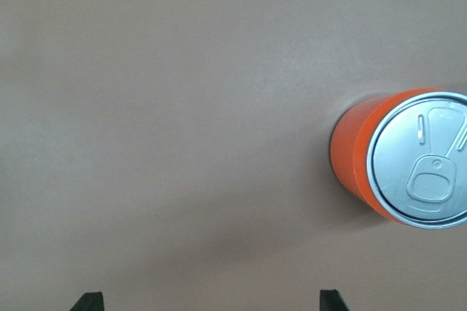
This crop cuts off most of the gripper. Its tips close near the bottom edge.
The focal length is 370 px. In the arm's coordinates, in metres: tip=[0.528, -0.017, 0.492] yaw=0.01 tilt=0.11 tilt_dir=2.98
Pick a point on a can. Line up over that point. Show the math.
Can: pixel (422, 154)
Spot straight below the gripper: (258, 169)
Gap right in the picture ≈ 0.204 m
Gap up in the picture ≈ 0.041 m
Picture right, in the arm's axes = (cos(yaw), sin(yaw)) = (cos(0.01), sin(0.01)) = (1.000, 0.010)
Picture up, in the arm's axes = (-sin(yaw), cos(yaw)) = (-0.010, 1.000)
Move = gap right * picture right + gap up * picture up = 0.204 * (1.000, 0.010) + 0.041 * (-0.010, 1.000) = (0.204, 0.043) m
New position = tip + move = (0.528, -0.017) + (0.204, 0.043) = (0.732, 0.026) m
Length of the move = sqrt(0.204^2 + 0.043^2) = 0.208 m
Lined up before moving (within 0.02 m)? 0.208 >= 0.02, so no
